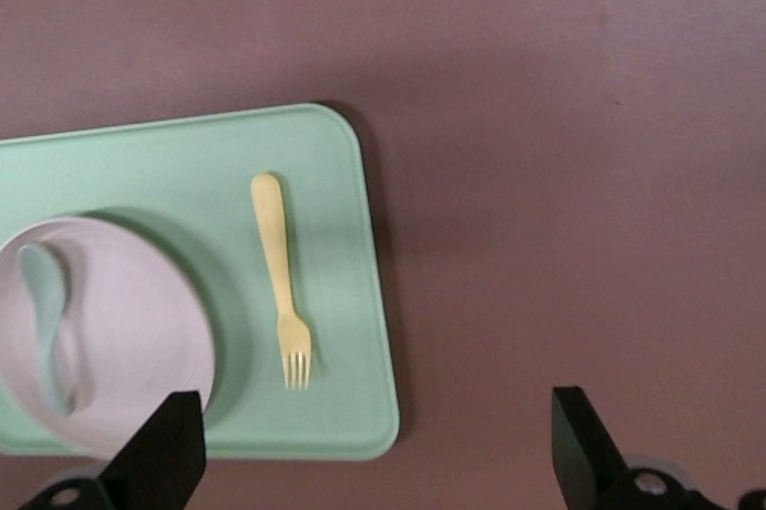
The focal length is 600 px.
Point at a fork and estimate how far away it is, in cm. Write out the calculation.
Location: (265, 187)
Edge pixels: (264, 173), (303, 388)
Apparent span = sqrt((303 - 264)^2 + (388 - 173)^2) = 219 px
Physical span ≈ 16.6 cm
Distance from the camera = focal length * physical span / apparent span = 600 * 16.6 / 219 = 45.5 cm
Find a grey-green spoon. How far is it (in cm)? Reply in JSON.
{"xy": [43, 274], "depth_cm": 44.6}
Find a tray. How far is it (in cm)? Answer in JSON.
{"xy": [170, 179], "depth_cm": 43.0}
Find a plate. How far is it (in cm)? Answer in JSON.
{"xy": [132, 339], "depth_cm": 46.2}
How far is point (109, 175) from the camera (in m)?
0.438
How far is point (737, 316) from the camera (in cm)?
37.6
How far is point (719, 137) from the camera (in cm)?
35.5
